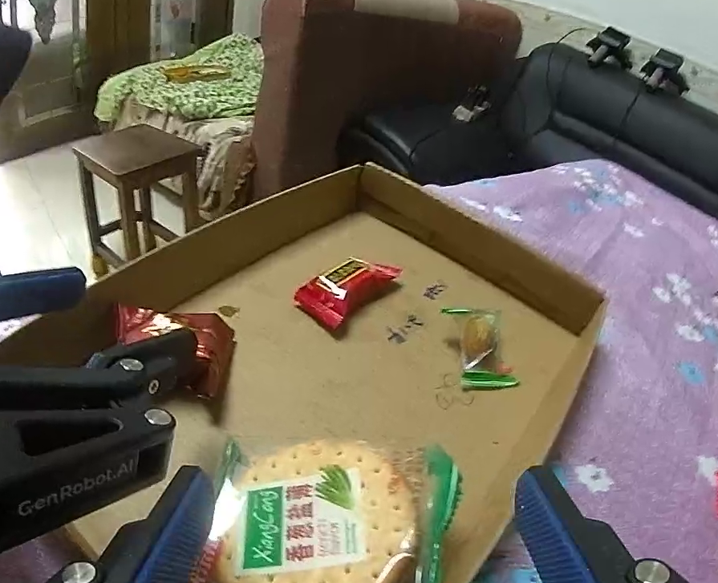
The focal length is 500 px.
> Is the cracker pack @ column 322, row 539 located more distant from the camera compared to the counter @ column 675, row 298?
no
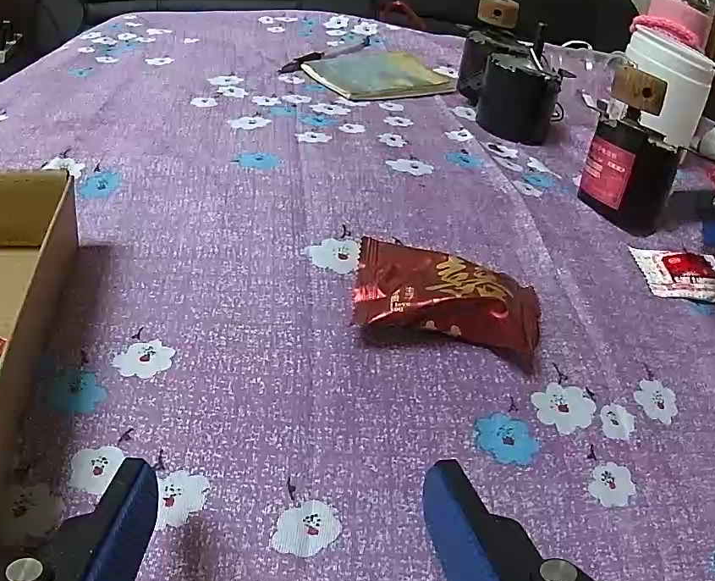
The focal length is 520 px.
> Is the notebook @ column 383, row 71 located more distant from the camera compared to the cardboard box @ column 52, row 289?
yes
